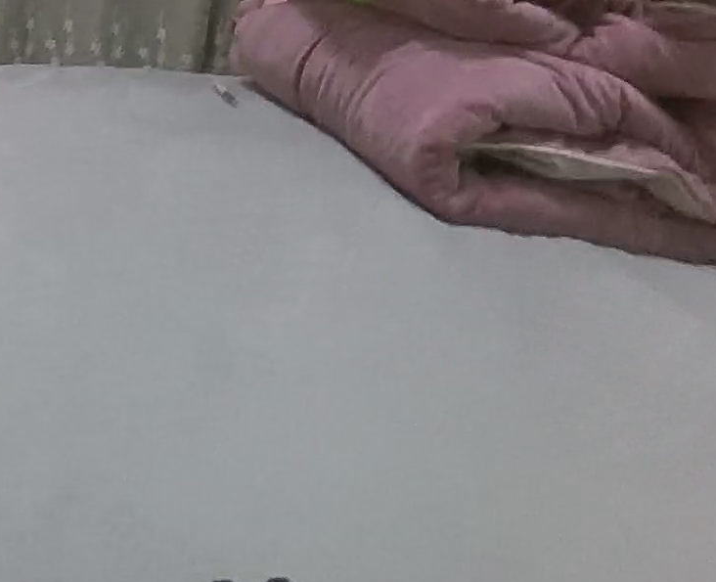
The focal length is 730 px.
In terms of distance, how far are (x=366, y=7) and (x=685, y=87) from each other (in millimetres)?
293

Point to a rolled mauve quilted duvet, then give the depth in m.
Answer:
(564,107), 0.524 m

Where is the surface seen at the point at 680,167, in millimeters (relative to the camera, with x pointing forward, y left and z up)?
(572, -272, 112)

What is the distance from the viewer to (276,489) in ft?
0.63

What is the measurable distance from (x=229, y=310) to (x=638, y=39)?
0.43 meters

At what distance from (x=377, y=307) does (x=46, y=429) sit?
17.1 centimetres

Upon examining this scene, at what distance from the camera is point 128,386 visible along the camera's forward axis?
8.80 inches

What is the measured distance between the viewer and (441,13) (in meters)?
0.54

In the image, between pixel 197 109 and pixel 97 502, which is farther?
pixel 197 109

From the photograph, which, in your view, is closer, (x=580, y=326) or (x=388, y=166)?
(x=580, y=326)

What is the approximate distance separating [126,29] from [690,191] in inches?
63.84

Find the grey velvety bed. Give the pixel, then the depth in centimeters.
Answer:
[154, 321], 26.9 centimeters

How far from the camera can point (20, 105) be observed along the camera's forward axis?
0.64 meters

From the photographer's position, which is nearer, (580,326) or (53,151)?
(580,326)

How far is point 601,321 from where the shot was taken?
15.27 inches

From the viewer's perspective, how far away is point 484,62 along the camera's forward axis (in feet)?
1.74

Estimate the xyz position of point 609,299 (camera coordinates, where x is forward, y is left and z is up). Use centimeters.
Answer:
(42.9, -15.3, -0.1)

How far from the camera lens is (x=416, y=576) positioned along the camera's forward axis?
0.568ft

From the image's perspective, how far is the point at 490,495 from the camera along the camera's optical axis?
0.21 meters
